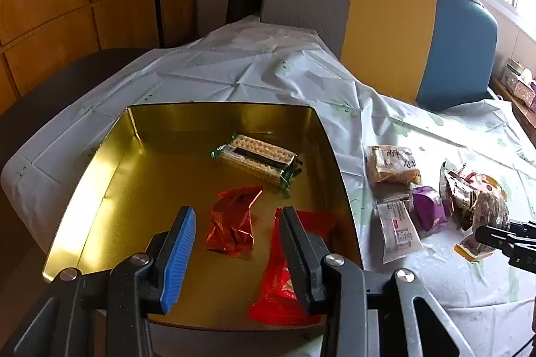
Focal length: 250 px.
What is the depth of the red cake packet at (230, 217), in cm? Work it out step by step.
Actual size ≈ 4.1 cm
Endpoints: (210, 214), (251, 221)
Apparent size = √((251 - 210)² + (221 - 214)²) = 42 px
Distance from the camera = focal length × actual size / apparent size = 250 × 4.1 / 42 = 24.4 cm
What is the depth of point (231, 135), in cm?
36.1
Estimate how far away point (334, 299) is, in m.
0.057
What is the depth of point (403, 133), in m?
0.368
